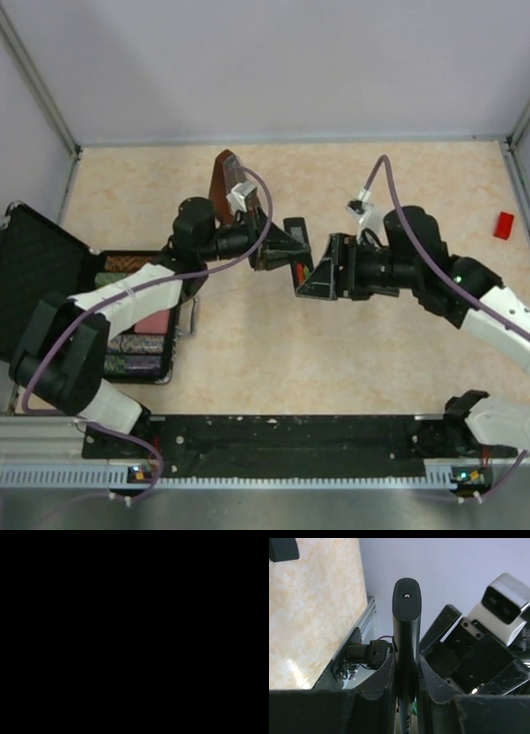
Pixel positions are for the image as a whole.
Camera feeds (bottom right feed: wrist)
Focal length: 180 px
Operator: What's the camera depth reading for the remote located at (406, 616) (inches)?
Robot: 3.4 in
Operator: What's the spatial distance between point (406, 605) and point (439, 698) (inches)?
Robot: 1.8 in
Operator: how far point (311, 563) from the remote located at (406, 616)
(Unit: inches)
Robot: 14.3 in
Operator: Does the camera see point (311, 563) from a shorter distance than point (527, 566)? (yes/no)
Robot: Yes
